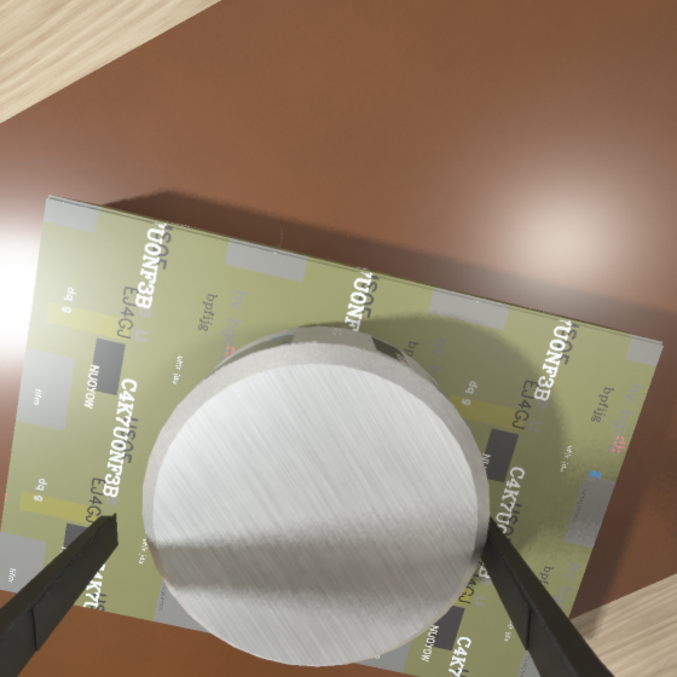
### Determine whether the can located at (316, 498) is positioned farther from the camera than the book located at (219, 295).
no

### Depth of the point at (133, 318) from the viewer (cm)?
14.9

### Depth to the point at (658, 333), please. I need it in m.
0.183

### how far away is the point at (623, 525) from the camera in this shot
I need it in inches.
7.7

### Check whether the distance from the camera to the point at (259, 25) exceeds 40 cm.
no

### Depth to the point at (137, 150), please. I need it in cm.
17.2

